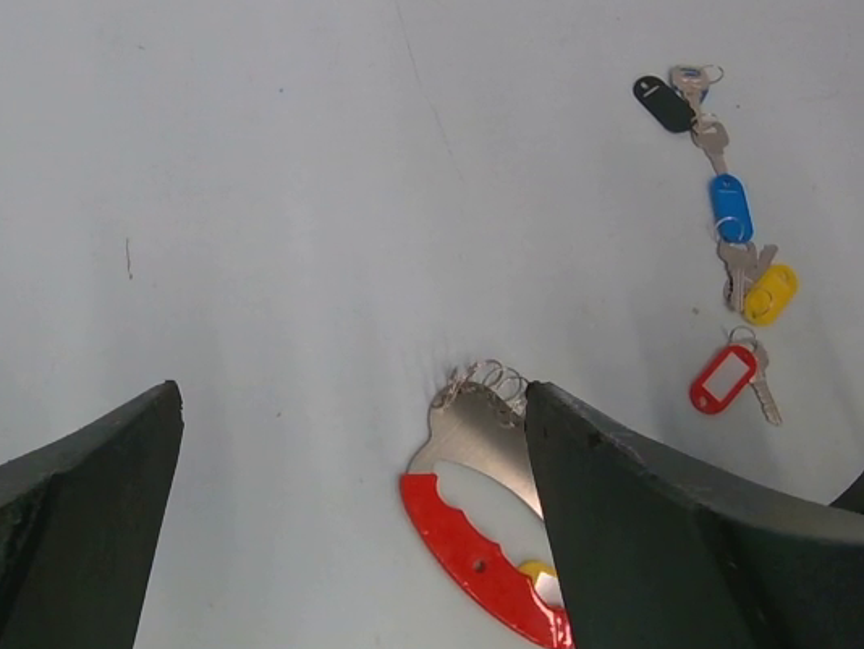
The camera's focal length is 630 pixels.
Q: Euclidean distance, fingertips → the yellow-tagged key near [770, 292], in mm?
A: 341 mm.
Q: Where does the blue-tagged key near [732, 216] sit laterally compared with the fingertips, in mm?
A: Right by 238 mm.
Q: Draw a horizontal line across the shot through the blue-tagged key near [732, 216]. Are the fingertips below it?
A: Yep.
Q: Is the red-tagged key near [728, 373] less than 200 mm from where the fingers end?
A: Nope.
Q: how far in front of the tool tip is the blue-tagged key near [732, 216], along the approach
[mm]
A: 222 mm.
